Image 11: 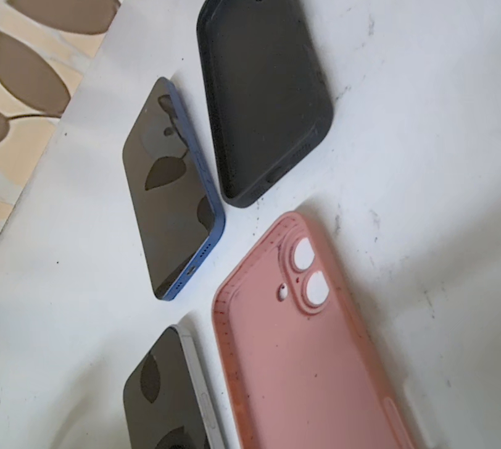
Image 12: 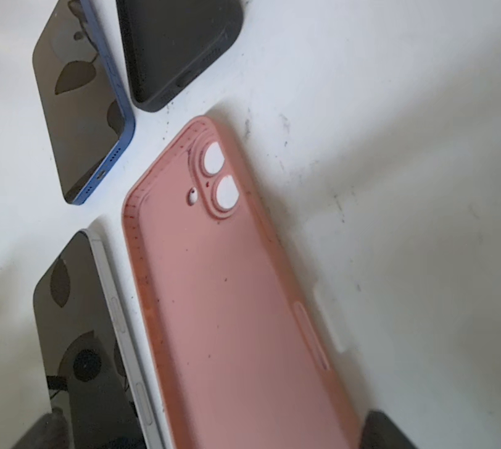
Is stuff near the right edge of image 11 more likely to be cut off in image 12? no
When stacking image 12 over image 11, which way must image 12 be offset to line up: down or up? down
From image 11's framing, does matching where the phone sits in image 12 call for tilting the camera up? no
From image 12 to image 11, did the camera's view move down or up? up
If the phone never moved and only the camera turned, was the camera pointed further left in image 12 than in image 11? no
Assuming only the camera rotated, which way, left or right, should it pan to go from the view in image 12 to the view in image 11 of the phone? left
